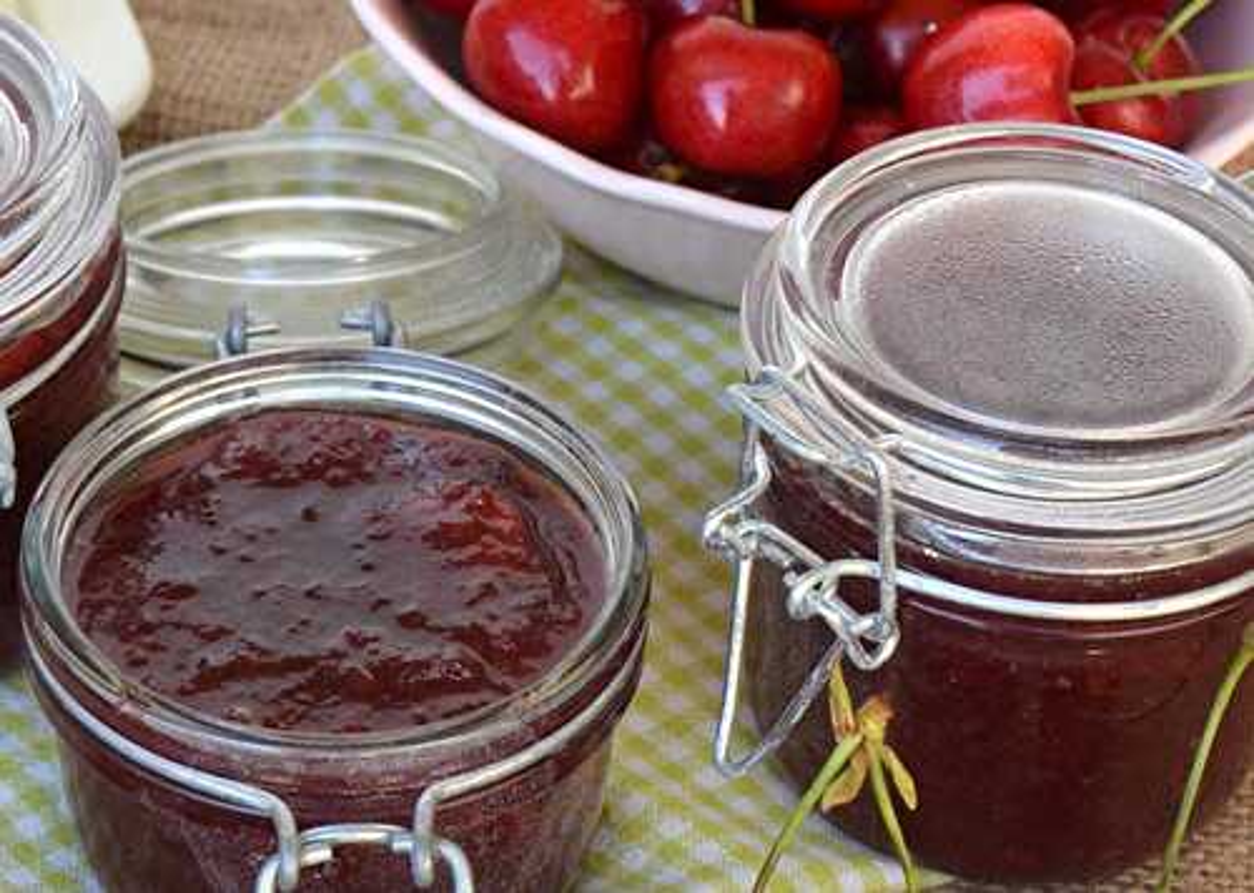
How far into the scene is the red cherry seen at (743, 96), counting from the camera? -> Approx. 508 millimetres
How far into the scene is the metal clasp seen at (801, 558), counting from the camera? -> Approx. 431 millimetres
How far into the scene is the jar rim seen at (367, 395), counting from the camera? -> Approx. 473 millimetres
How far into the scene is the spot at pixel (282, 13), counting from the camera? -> Approx. 650 millimetres
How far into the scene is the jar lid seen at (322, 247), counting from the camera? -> Approx. 581 millimetres
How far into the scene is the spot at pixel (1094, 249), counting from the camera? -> Approx. 455 millimetres
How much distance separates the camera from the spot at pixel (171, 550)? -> Approx. 438 millimetres
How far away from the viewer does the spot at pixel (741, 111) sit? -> Approx. 509 millimetres
